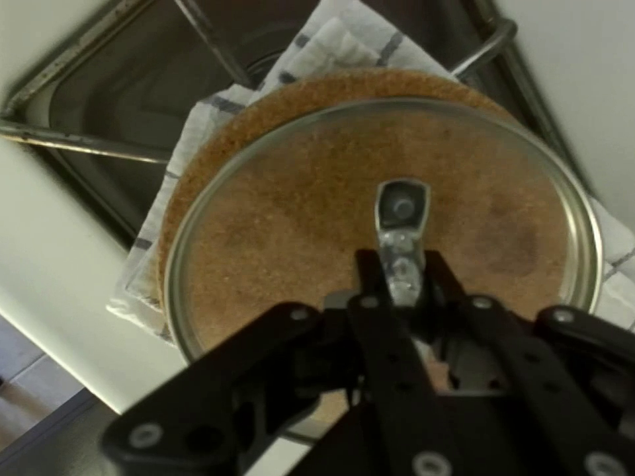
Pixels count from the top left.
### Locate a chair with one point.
This image doesn't seem to have a chair in it.

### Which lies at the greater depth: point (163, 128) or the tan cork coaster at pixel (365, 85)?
point (163, 128)

